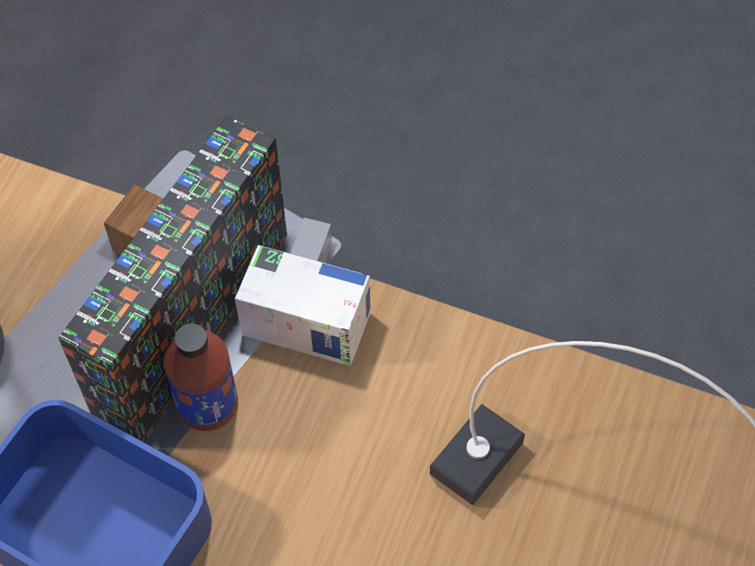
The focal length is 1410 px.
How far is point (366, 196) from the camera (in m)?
2.598
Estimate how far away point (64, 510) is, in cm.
139.9
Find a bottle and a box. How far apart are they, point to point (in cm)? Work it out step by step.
Bottle: at (200, 378), depth ≈ 135.5 cm
Box: at (304, 305), depth ≈ 142.7 cm
Gap in the image plane ≈ 11.8 cm
Depth gap = 142.7 − 135.5 = 7.2 cm
Straight-line distance = √(gap in the image plane² + depth gap²) = √(11.8² + 7.2²) = 13.8 cm
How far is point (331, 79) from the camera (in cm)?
273.6
